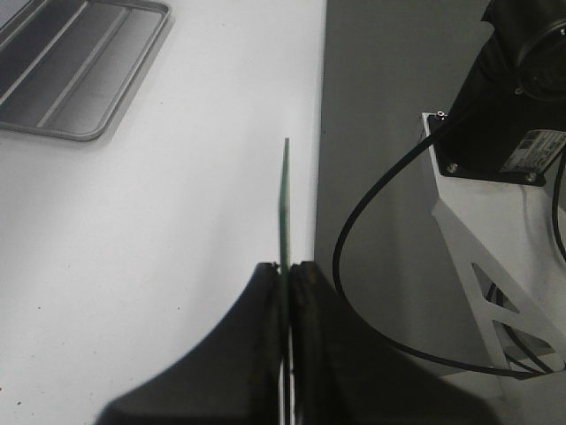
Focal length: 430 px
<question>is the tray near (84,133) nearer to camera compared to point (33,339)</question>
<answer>no</answer>
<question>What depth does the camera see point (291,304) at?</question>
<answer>11.1 centimetres</answer>
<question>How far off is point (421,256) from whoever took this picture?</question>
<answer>124.6 centimetres</answer>
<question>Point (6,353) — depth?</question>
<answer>24.9 centimetres</answer>
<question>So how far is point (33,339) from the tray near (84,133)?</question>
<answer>17.3 centimetres</answer>
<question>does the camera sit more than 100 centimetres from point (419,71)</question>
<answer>yes</answer>
